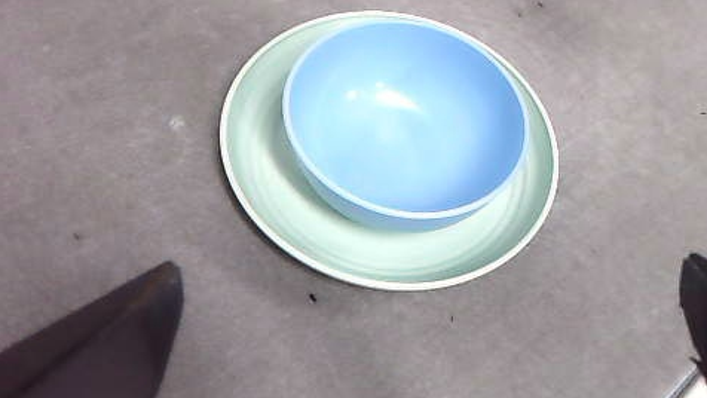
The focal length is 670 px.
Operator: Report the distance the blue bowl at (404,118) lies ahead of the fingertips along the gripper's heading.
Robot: I'd say 29.8 cm.
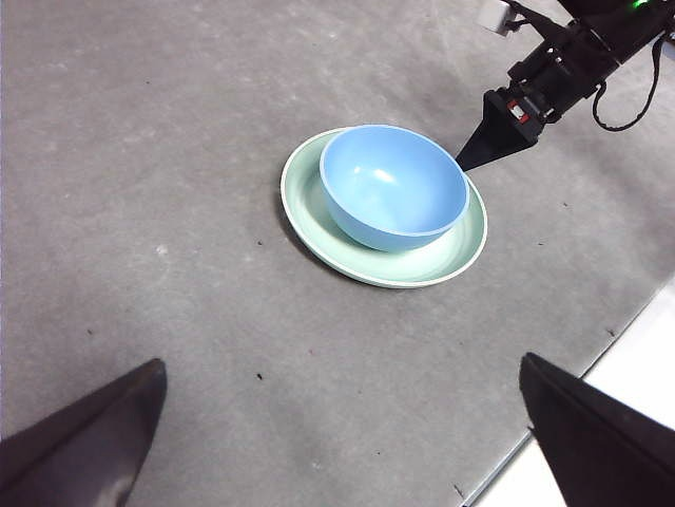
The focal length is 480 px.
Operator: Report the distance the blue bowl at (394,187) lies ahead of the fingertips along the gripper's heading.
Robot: I'd say 36.6 cm.
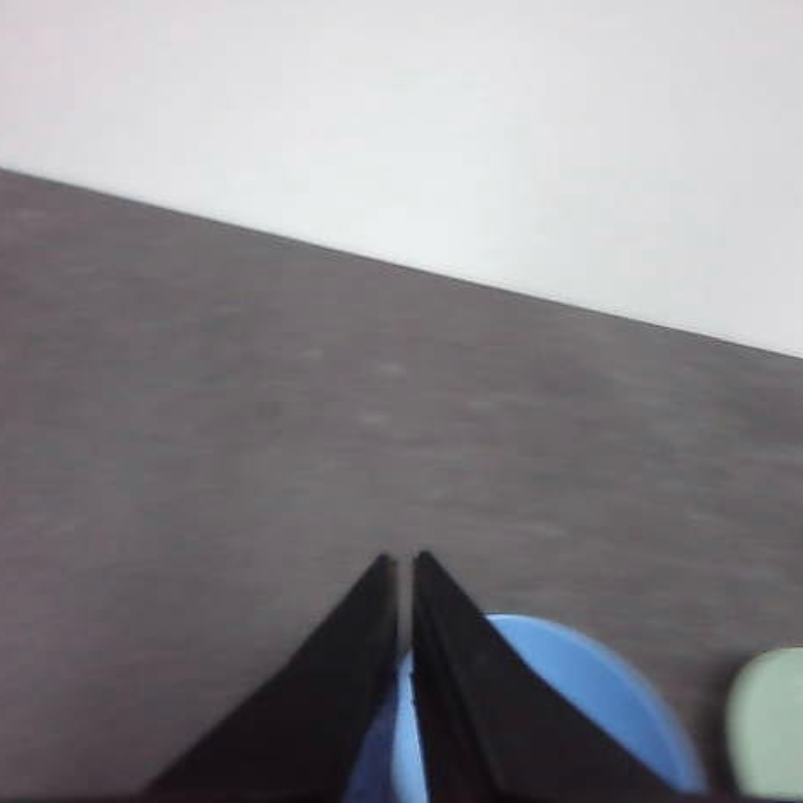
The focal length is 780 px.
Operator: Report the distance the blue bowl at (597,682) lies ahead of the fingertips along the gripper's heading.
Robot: I'd say 19.9 cm.
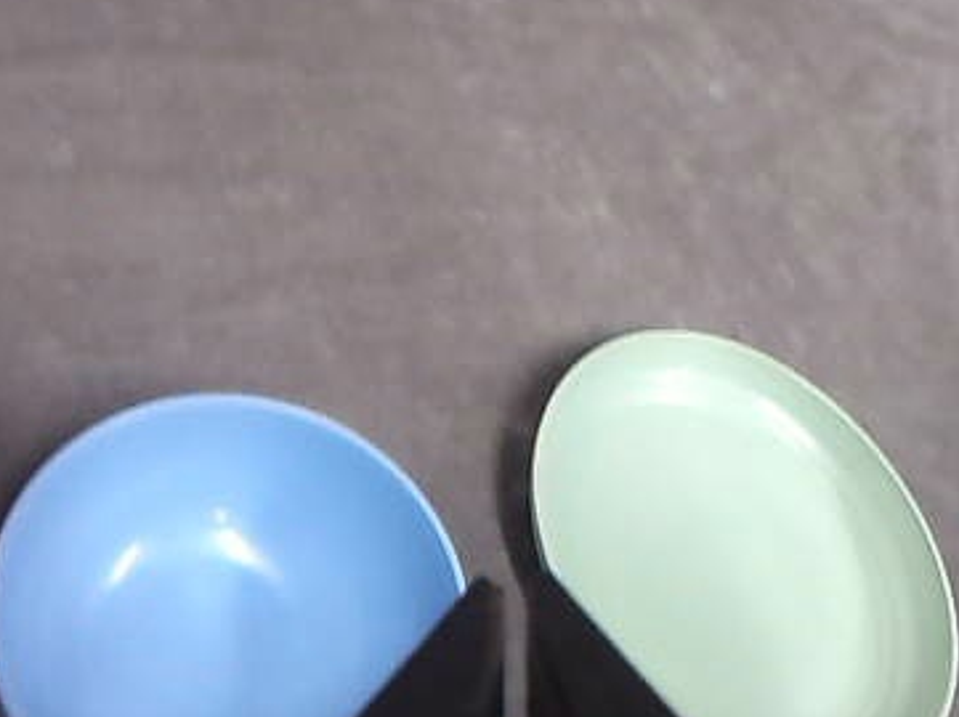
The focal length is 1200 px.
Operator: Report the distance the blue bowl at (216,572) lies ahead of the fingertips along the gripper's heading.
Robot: I'd say 23.6 cm.
